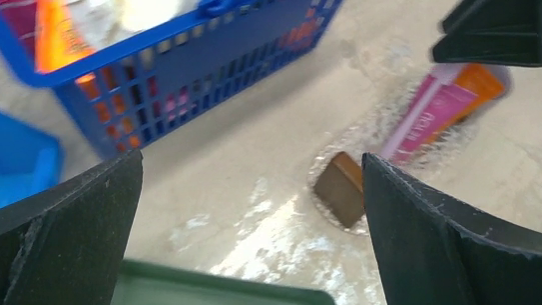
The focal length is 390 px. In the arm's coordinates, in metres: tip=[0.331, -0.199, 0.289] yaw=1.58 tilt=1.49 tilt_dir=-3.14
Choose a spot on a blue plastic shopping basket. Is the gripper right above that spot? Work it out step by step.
Blue plastic shopping basket: at (160, 78)
Going straight down, the gripper lands at: (221, 298)
Offset right in the image ≈ -0.071 m
Offset up in the image ≈ 0.151 m
Image right, in the arm's axes = (cos(yaw), sin(yaw)) = (cos(1.58), sin(1.58)) = (-0.009, 1.000)
Image up, in the arm's axes = (-sin(yaw), cos(yaw)) = (-1.000, -0.009)
Move = offset right × image right + offset up × image up = -0.071 × (-0.009, 1.000) + 0.151 × (-1.000, -0.009) = (-0.150, -0.072) m
Target = tip + move = (0.331, -0.199) + (-0.150, -0.072) = (0.181, -0.271) m
Distance to move = √((-0.150)² + (-0.072)²) = 0.166 m
Lined up (within 0.02 m)? 0.166 ≥ 0.02, so no
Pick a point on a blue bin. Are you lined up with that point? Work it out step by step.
Blue bin: at (2, 161)
Going straight down, the gripper lands at: (221, 298)
Offset right in the image ≈ -0.219 m
Offset up in the image ≈ 0.105 m
Image right, in the arm's axes = (cos(yaw), sin(yaw)) = (cos(1.58), sin(1.58)) = (-0.009, 1.000)
Image up, in the arm's axes = (-sin(yaw), cos(yaw)) = (-1.000, -0.009)
Move = offset right × image right + offset up × image up = -0.219 × (-0.009, 1.000) + 0.105 × (-1.000, -0.009) = (-0.103, -0.220) m
Target = tip + move = (0.331, -0.199) + (-0.103, -0.220) = (0.228, -0.419) m
Distance to move = √((-0.103)² + (-0.220)²) = 0.243 m
Lined up (within 0.02 m)? 0.243 ≥ 0.02, so no
